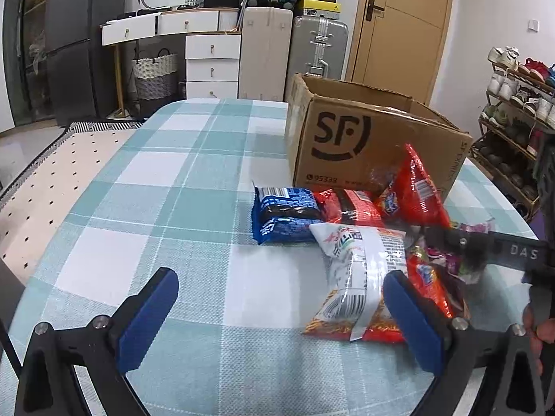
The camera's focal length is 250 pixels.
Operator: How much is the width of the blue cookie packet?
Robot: 2.3 inches
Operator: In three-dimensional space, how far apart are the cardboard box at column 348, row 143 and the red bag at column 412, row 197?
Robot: 3.1 inches
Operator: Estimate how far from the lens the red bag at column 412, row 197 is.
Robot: 7.8 inches
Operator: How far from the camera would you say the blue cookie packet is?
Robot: 7.8 inches
